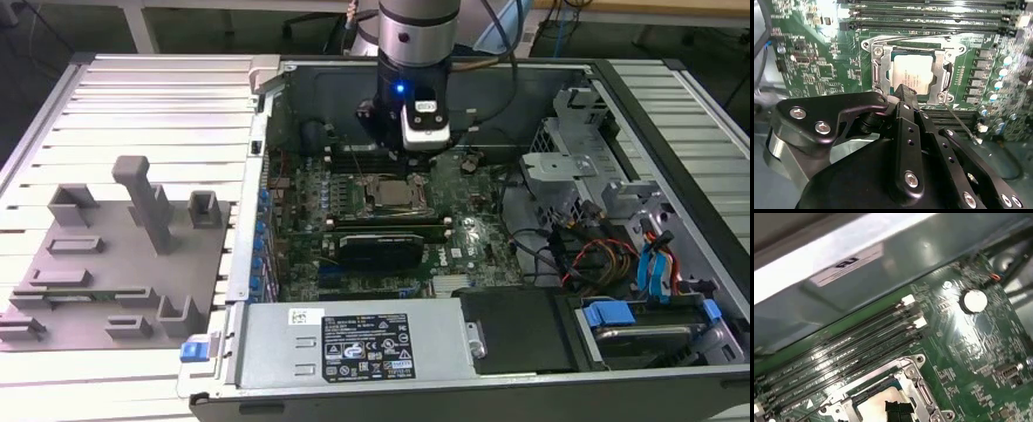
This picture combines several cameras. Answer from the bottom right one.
the round coin battery seen at (973, 300) width (real) (mm): 24
nearer the camera, the white label seen at (846, 266) or the round coin battery seen at (973, 300): white label
